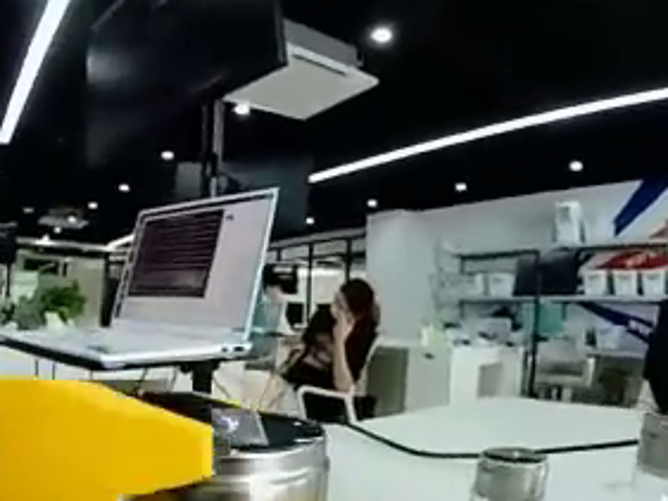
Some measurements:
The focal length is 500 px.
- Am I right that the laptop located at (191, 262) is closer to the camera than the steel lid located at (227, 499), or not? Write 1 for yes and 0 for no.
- 0
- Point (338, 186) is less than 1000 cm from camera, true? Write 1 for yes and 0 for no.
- 1
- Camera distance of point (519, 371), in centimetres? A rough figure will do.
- 392 cm
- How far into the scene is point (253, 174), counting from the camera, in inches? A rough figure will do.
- 80 in
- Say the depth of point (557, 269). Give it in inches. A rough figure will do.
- 143 in
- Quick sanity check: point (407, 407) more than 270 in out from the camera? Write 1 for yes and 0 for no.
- 0
